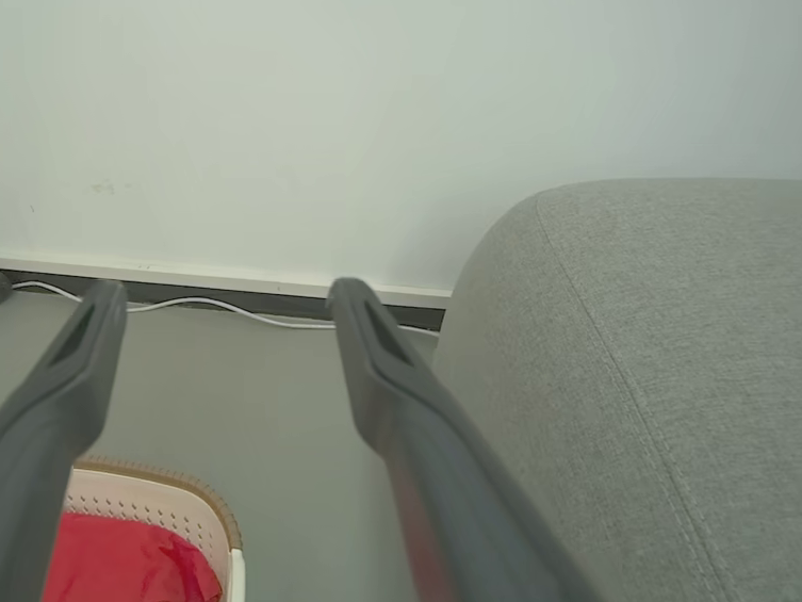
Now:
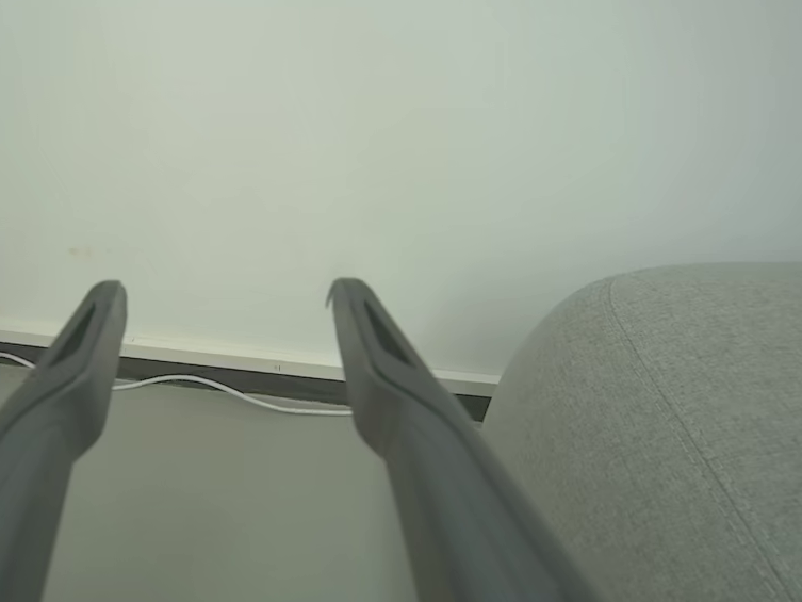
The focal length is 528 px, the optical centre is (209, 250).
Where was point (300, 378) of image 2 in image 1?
[298, 298]
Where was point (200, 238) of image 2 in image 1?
[210, 173]
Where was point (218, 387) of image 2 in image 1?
[226, 307]
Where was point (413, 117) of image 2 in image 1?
[393, 65]
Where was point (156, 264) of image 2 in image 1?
[171, 198]
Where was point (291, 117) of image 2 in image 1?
[289, 65]
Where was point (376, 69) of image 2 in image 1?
[362, 23]
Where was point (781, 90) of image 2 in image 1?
[696, 39]
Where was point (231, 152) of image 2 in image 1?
[238, 97]
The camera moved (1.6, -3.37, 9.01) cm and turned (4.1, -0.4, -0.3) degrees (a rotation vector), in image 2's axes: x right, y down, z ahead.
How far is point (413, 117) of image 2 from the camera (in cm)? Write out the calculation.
Same point in image 1: (393, 65)
Lens distortion: small
Corrected for the turn = (393, 65) rotated by (-4.1, 0.4, 0.3) degrees = (394, 107)
Shift in x = 394 - 413 = -19 px
Pixels from centre = 394 - 209 = 185 px
Depth = (focal length * move right - pixels from centre * move ahead) / shift = (528 * 1.6 - 185 * 9.01) / (-19) = (844.8 - 1666.85) / (-19) = -822.05 / (-19) = 43.3 cm
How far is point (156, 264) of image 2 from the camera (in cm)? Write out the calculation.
Same point in image 1: (171, 198)
Lens distortion: small
Corrected for the turn = (171, 198) rotated by (-4.1, 0.4, 0.3) degrees = (175, 236)
Shift in y = 236 - 264 = -28 px
Pixels from centre = 236 - 250 = -14 px
Depth = (focal length * move down - pixels from centre * move ahead) / shift = (528 * (-3.37) - (-14) * 9.01) / (-28) = (-1779.36 - (-126.14)) / (-28) = -1653.22 / (-28) = 59.0 cm
